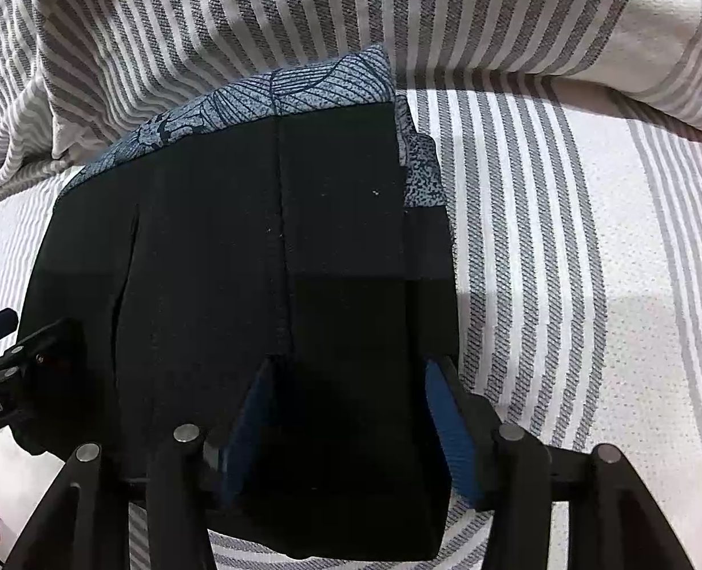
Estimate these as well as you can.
<question>Checking: how far is pixel column 227, row 431 from my camera right now? A rough figure will do.</question>
<answer>76 mm.</answer>
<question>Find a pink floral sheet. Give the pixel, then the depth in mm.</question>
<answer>This photo doesn't show any pink floral sheet.</answer>
<question>From where this photo was taken, how far away is the pants at column 242, row 259? A rough figure will do.</question>
<answer>125 mm.</answer>
